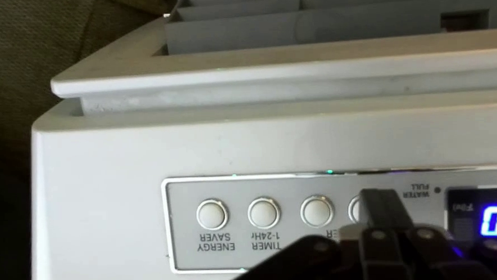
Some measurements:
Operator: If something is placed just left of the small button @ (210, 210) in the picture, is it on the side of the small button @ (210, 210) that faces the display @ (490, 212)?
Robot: no
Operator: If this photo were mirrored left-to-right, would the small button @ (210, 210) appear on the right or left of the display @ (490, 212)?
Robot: right
